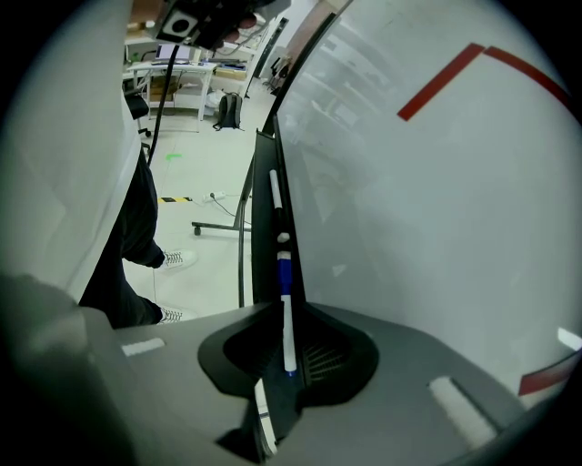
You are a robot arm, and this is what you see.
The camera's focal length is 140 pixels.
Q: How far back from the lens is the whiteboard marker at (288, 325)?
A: The whiteboard marker at (288, 325) sits about 10.7 centimeters away.
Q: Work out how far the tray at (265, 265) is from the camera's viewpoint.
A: Maybe 13.5 centimeters.
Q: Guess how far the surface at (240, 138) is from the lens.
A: 134.1 centimeters or so.
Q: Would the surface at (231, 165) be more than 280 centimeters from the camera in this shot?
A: no
